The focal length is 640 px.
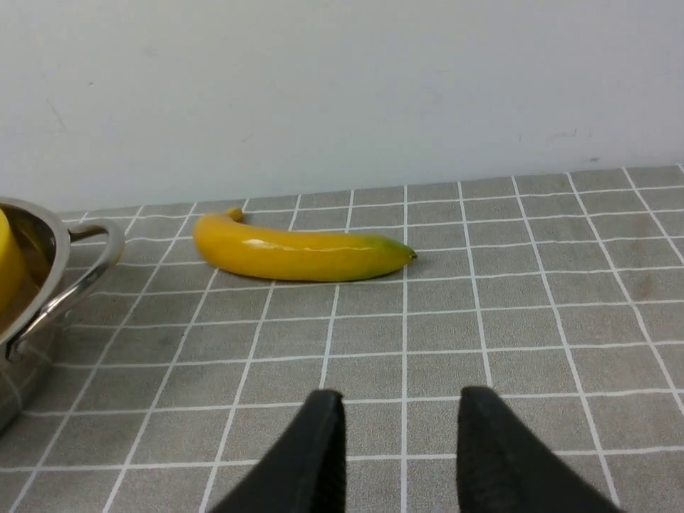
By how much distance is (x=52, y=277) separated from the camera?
1.131 ft

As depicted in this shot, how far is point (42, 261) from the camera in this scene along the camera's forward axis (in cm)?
41.0

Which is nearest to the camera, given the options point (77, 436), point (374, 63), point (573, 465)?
point (573, 465)

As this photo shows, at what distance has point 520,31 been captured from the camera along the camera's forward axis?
487 millimetres

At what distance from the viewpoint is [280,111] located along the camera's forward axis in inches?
21.12

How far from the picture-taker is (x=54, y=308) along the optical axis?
0.328m

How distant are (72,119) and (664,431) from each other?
1.625 ft

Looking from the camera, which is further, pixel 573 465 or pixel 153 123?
pixel 153 123

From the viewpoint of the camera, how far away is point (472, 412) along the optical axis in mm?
102

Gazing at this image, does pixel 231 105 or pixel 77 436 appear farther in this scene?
pixel 231 105

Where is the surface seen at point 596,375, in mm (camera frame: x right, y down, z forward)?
(134, 63, 334)

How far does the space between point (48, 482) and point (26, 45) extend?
35.6 centimetres

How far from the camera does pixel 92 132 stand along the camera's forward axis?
0.560 metres

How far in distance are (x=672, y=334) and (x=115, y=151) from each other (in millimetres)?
455

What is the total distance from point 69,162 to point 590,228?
43.5 centimetres

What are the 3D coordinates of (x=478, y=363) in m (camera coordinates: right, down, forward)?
(0.076, 0.059, 0.353)

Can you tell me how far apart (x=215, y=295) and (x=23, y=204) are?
0.135 metres

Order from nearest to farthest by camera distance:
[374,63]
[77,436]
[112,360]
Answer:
1. [77,436]
2. [112,360]
3. [374,63]

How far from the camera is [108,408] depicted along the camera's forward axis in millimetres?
357

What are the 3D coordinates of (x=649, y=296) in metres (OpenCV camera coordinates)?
(0.188, 0.024, 0.387)

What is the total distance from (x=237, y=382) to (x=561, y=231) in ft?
0.840

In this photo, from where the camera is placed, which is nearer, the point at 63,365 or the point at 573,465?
the point at 573,465

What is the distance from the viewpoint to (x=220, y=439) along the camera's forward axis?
32.7 cm
